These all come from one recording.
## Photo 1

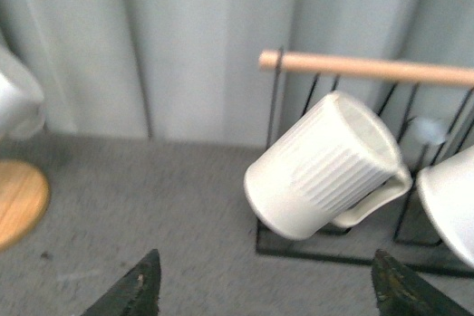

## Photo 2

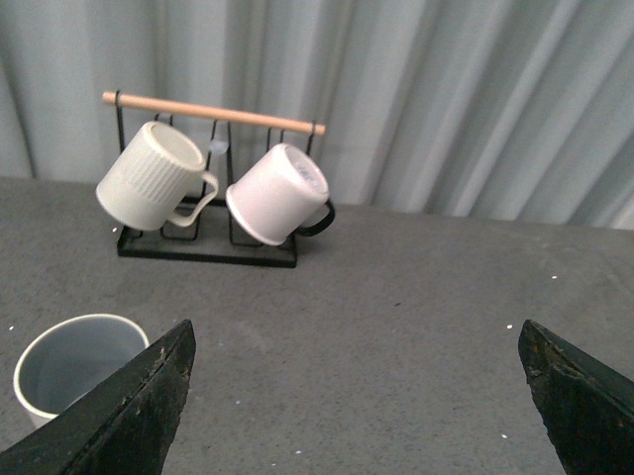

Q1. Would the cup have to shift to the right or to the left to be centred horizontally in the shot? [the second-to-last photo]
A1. left

